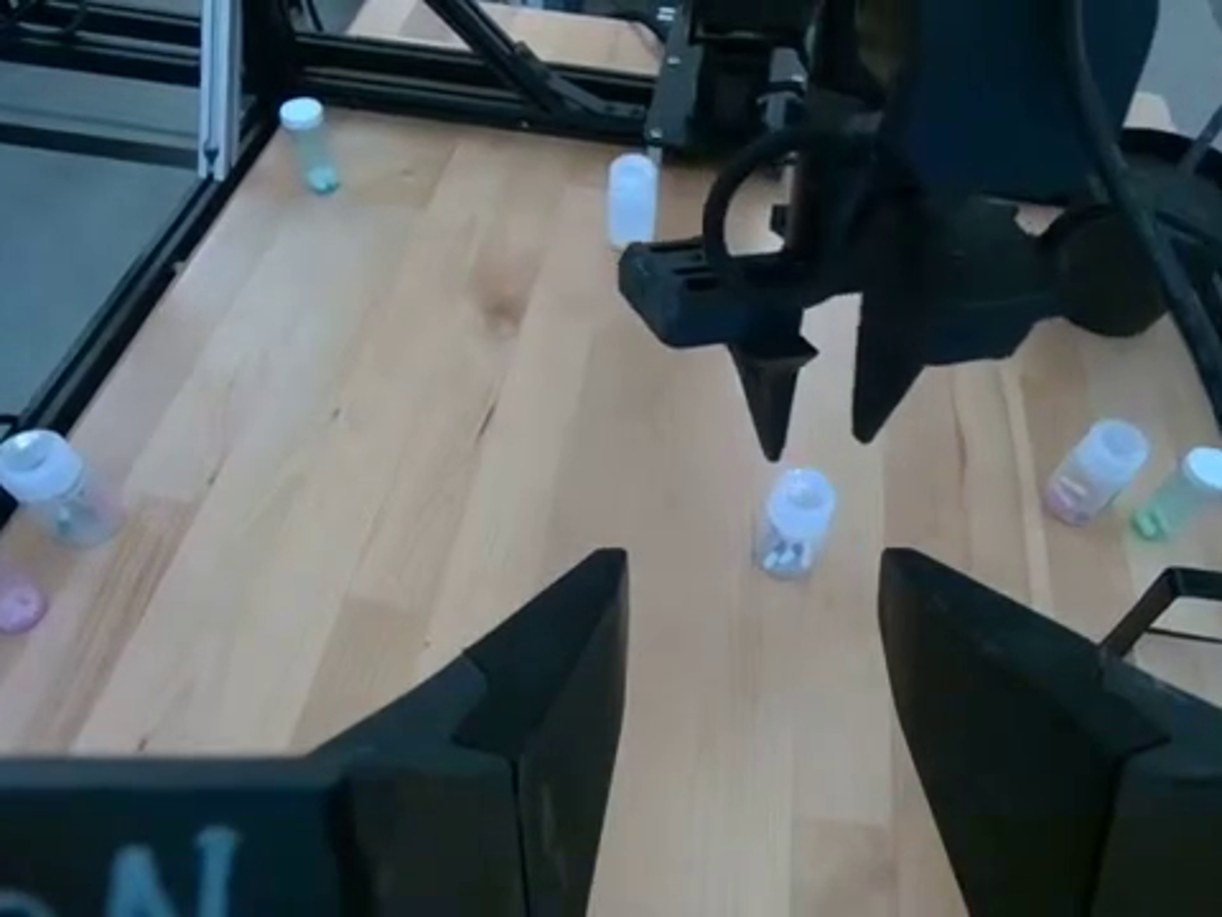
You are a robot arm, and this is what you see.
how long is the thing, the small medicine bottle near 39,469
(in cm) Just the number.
6.9

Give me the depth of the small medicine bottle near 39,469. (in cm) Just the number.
38.5

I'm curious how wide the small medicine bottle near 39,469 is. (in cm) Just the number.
3.3

